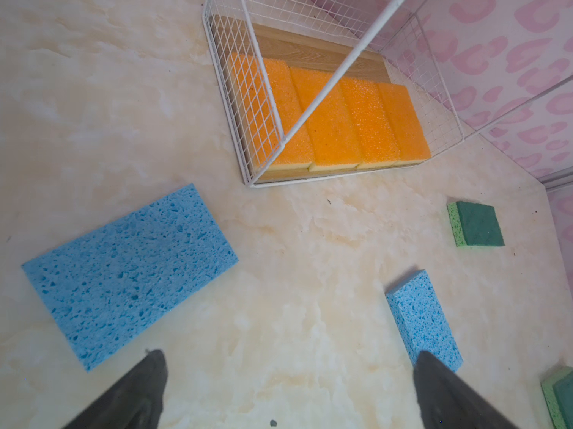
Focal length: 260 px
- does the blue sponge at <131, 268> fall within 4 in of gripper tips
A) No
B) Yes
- A) No
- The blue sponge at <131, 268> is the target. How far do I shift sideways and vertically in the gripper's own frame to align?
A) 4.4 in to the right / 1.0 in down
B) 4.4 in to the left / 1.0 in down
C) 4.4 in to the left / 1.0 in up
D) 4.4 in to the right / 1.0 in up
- B) 4.4 in to the left / 1.0 in down
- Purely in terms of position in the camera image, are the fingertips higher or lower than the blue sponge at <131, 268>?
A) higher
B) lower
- B) lower
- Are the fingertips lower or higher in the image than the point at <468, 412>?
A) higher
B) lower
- A) higher
